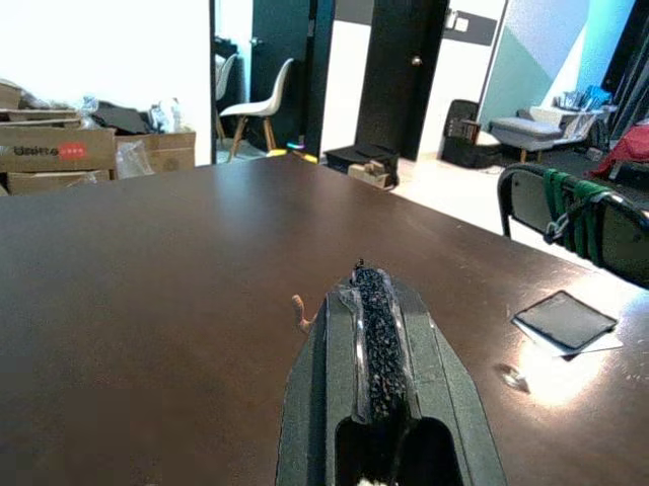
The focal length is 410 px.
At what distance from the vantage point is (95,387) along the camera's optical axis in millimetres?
263

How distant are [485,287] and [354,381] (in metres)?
0.387

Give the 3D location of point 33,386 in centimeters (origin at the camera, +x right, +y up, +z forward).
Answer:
(-18.4, -9.2, 25.9)

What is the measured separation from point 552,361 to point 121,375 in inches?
12.73

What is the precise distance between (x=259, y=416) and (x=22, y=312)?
211 mm

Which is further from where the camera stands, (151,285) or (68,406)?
(151,285)

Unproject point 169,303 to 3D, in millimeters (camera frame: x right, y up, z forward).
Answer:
(-132, -54, 348)

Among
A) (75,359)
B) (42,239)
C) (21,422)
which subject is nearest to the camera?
(21,422)

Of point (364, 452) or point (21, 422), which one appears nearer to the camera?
point (364, 452)

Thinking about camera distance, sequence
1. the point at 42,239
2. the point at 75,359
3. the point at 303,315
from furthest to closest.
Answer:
the point at 42,239
the point at 303,315
the point at 75,359

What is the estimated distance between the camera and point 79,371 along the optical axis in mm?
273

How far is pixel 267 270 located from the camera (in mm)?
410

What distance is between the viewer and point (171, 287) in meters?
0.369

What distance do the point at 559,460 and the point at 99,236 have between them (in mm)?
449

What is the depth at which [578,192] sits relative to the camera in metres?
0.702

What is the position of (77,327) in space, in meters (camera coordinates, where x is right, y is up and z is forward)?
(-0.188, -0.066, 0.310)

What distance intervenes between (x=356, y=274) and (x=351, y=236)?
399 millimetres

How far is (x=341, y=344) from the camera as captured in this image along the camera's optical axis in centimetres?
7.9

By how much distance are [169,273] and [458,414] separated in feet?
1.186

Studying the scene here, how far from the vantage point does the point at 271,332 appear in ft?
1.075

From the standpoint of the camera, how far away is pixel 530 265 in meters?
0.476

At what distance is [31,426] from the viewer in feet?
0.772

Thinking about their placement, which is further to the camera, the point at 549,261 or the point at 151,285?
the point at 549,261
